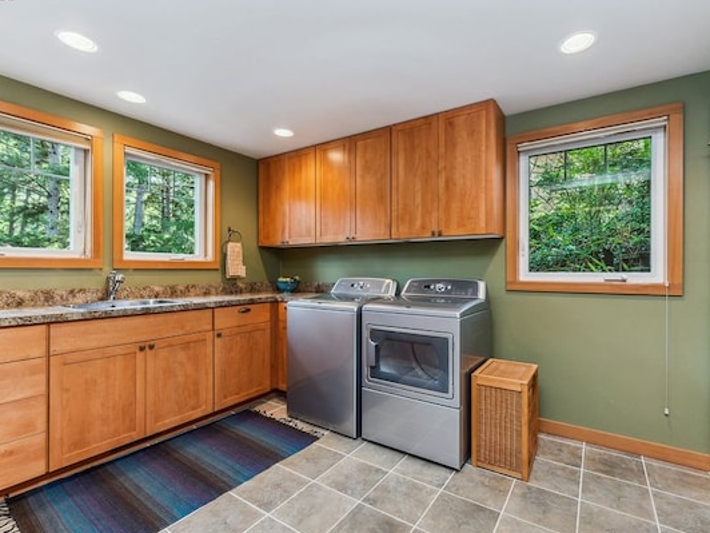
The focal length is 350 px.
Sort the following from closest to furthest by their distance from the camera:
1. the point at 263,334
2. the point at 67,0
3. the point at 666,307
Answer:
the point at 67,0, the point at 666,307, the point at 263,334

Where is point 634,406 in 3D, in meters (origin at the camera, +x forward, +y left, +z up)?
(2.08, -1.78, -0.89)

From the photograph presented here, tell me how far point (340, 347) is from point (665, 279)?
6.98ft

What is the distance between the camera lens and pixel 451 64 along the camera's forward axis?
6.43ft

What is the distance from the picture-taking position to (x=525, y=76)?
2.05 meters

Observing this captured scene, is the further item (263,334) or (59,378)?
(263,334)

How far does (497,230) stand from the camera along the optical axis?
2.36m

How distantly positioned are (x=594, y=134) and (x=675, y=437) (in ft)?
6.42

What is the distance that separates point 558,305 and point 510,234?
23.7 inches

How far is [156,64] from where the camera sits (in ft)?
6.86

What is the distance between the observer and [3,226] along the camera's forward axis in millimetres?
2386

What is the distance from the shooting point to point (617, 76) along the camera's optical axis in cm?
200

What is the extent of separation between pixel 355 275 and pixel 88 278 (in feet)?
6.71

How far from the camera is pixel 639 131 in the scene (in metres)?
2.11

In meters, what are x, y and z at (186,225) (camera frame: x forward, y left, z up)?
(3.37, 1.55, 0.38)

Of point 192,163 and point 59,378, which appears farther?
point 192,163

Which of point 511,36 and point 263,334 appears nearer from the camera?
point 511,36

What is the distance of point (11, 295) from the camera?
231cm

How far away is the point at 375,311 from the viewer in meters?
2.36

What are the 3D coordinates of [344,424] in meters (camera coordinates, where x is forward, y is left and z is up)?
(2.48, 0.06, -1.12)

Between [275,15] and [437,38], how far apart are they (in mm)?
784

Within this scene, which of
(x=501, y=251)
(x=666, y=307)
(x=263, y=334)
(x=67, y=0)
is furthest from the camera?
(x=263, y=334)

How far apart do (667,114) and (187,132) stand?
3.54 metres
